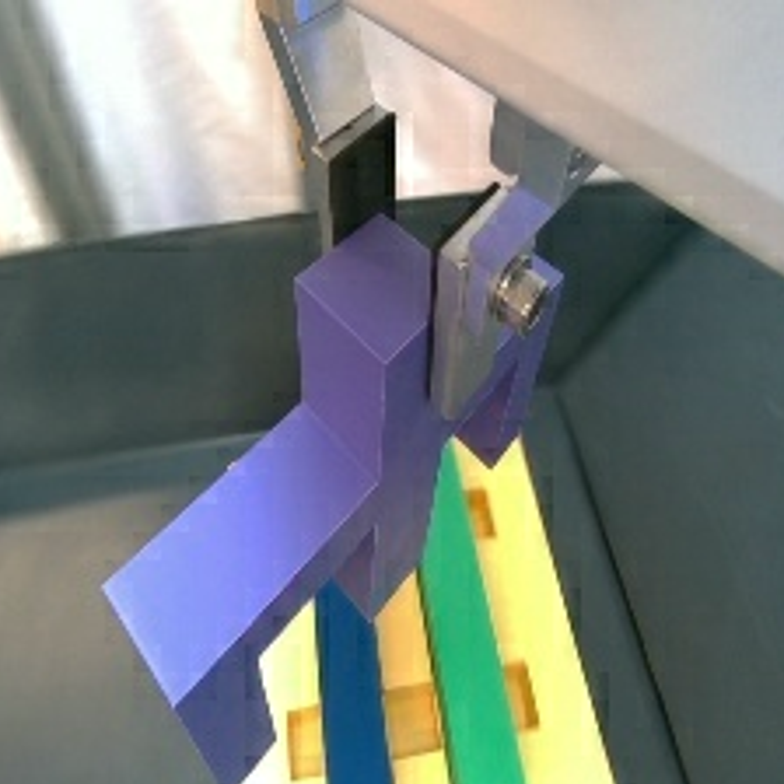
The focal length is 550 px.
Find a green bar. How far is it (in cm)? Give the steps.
Position in the image: (477, 715)
Edges: (428, 640), (491, 630)
Span in the image = sqrt((491 - 428)^2 + (640 - 630)^2) = 64 px
True span: about 3.9 cm
Depth = focal length * true span / span in the image = 550 * 3.9 / 64 = 33.5 cm
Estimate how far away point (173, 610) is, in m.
0.133
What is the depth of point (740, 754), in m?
0.351
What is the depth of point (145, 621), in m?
0.131
